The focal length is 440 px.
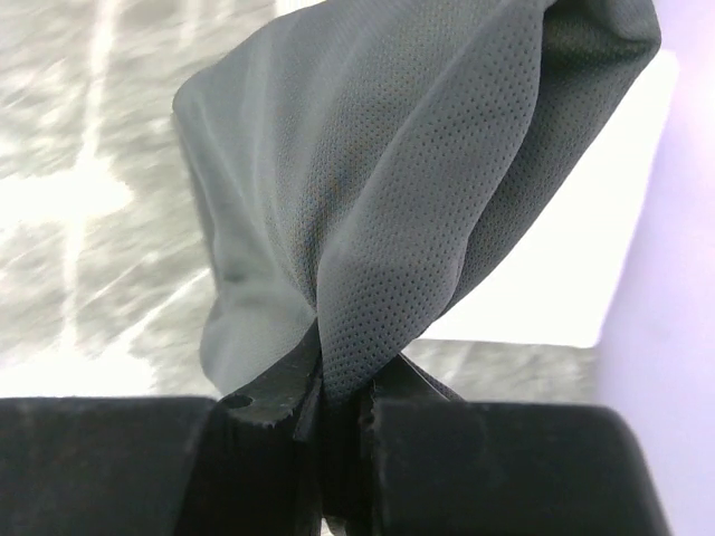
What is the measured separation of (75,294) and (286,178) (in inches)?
8.04

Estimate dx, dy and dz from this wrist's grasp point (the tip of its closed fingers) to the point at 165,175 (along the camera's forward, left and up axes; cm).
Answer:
(11.1, 11.4, 7.2)

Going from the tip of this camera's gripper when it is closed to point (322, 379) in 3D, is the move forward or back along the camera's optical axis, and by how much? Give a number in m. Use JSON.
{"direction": "back", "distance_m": 0.061}

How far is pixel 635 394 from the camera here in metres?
0.365

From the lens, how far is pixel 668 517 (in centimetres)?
34.2

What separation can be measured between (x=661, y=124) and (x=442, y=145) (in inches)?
12.87

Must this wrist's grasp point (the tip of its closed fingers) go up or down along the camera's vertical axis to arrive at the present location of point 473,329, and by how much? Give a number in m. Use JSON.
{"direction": "down", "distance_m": 0.028}

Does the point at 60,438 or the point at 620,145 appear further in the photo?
the point at 620,145

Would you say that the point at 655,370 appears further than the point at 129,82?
Yes

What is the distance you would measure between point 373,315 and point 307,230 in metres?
0.037

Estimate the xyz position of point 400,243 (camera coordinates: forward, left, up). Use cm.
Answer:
(9.0, -0.7, 0.4)

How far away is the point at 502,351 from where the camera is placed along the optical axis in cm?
35.1

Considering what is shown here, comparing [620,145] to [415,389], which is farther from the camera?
[620,145]

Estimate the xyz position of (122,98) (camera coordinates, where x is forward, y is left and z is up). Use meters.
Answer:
(0.247, 0.139, 0.095)

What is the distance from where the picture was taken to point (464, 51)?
0.281 feet

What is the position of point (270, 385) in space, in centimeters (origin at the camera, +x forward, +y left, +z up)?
(8.3, 1.8, -2.3)

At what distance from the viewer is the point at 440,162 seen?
8.7 centimetres

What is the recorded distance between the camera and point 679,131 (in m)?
0.314

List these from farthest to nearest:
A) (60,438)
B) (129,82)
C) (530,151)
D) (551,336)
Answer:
1. (551,336)
2. (129,82)
3. (530,151)
4. (60,438)

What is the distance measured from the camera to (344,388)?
0.089m

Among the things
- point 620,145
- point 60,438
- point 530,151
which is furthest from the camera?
point 620,145

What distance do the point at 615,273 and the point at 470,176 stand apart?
11.73 inches

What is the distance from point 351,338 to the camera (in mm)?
94

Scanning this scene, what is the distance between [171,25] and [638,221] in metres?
0.361

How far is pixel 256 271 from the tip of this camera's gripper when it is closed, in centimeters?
10.1

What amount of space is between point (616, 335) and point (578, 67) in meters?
0.341

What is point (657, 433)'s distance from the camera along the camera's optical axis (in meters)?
0.348
